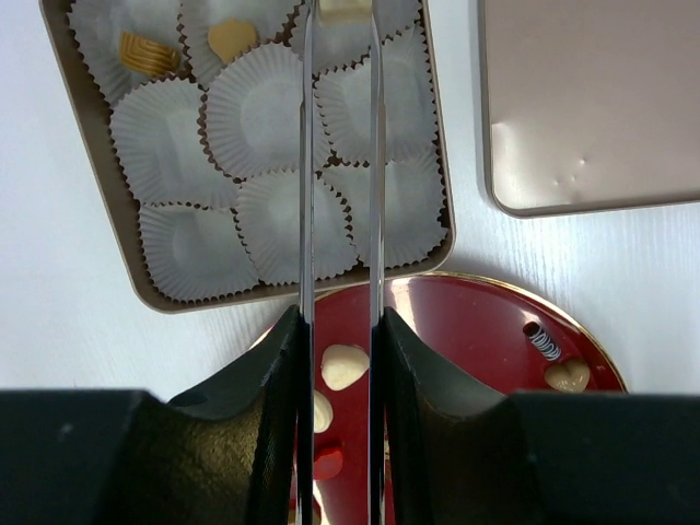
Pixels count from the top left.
Between the smooth tan chocolate at (232, 38) and the point at (492, 277), the one that comes first in depth is the smooth tan chocolate at (232, 38).
Between the ribbed tan chocolate at (150, 53) and the point at (35, 353), the one that comes first in depth is the ribbed tan chocolate at (150, 53).
The vector from the ribbed tan chocolate at (150, 53) to the smooth tan chocolate at (232, 38) has a length of 46 millimetres.
The point at (130, 84) lies at a distance from the point at (341, 247) of about 160 millimetres.
Seen from the camera, the point at (341, 247) lies at a depth of 259 millimetres.
The camera sees the point at (185, 138) at a depth of 271 millimetres.
